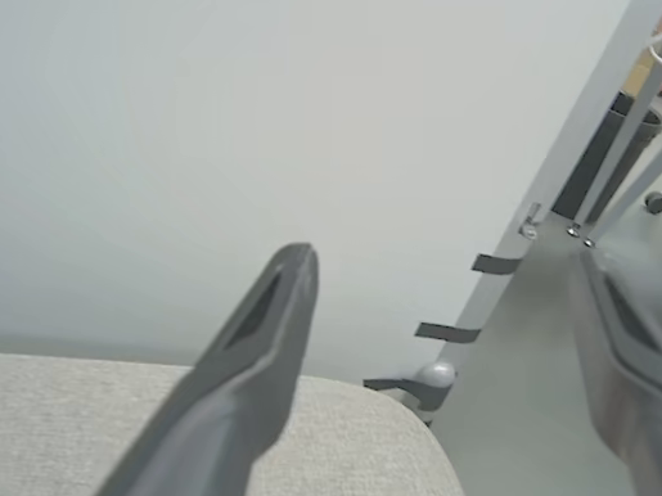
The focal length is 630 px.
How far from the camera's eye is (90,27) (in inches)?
14.96

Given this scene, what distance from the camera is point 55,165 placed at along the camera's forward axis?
0.420 m

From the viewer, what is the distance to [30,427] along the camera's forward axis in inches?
13.85

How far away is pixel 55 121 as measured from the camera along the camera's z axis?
404 mm

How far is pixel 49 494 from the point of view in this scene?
0.325 m

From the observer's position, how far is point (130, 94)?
0.406 metres

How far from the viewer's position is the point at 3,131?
403 millimetres

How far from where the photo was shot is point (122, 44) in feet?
1.279

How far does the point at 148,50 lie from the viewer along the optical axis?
396mm
